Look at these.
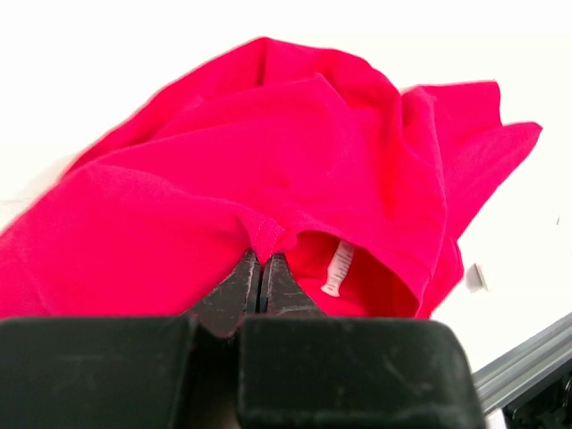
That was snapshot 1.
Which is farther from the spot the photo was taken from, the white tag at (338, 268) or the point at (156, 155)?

the white tag at (338, 268)

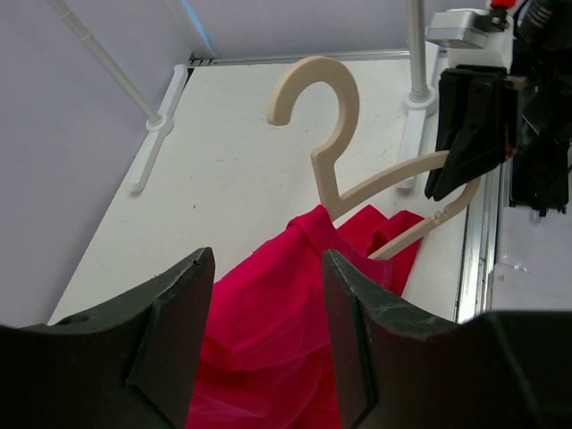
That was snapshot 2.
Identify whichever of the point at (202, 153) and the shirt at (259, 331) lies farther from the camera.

the point at (202, 153)

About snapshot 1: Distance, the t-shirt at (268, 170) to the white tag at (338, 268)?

9.1 cm

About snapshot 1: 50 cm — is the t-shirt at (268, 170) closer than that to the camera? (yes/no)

yes

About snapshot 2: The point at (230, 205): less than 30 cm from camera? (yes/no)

no

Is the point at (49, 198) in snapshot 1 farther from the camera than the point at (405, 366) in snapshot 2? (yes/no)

yes

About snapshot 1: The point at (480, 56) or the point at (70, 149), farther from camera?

the point at (480, 56)

